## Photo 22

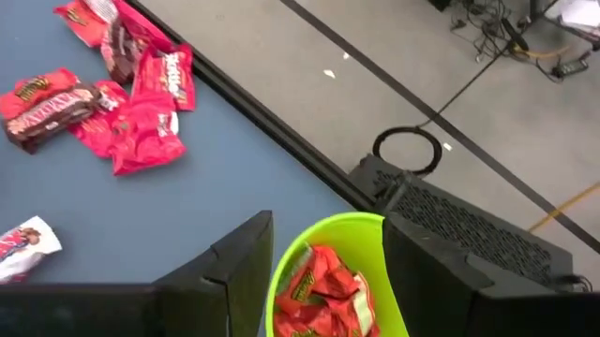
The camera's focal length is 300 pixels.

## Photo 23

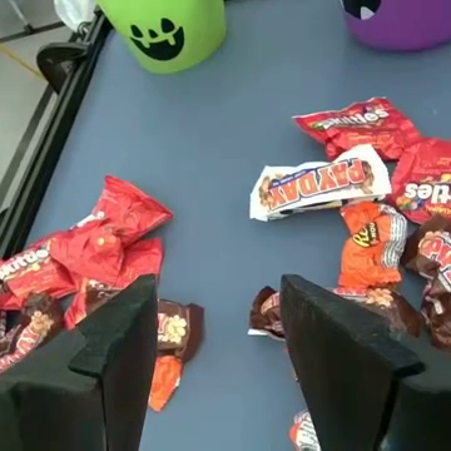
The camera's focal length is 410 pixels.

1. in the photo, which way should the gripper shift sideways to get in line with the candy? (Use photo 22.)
left
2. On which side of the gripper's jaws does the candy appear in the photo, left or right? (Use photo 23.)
right
